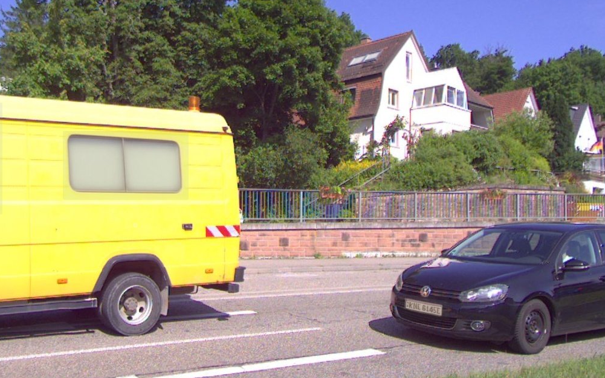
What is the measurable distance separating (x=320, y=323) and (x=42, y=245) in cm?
379

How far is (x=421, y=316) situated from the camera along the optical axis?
741 centimetres

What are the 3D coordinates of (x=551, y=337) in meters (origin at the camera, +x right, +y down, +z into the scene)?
(2.98, 1.75, 7.76)

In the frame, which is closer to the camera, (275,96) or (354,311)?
(354,311)

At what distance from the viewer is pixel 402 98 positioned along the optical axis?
42.0 meters

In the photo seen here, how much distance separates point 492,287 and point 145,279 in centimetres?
407

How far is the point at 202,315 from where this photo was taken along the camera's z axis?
834cm

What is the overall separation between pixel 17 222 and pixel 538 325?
237 inches

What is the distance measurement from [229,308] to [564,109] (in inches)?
3266

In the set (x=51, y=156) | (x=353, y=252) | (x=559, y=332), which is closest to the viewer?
(x=51, y=156)

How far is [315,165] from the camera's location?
32.5 metres

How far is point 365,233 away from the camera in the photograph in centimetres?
2047

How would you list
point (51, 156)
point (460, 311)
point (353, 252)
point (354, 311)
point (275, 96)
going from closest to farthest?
point (51, 156), point (460, 311), point (354, 311), point (353, 252), point (275, 96)

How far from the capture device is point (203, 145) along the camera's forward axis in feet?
25.6

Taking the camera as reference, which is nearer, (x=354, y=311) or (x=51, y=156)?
(x=51, y=156)

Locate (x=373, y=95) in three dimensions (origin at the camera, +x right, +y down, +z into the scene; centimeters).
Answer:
(437, -573, 3952)

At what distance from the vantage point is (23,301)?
627cm

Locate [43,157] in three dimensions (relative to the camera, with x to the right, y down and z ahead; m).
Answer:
(-2.92, -0.35, 6.41)

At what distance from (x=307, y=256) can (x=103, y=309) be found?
38.1ft

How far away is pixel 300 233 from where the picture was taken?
19.1 metres

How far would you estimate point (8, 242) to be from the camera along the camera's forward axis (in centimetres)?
609

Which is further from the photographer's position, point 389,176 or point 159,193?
point 389,176

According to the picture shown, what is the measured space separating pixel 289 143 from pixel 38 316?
20416 mm
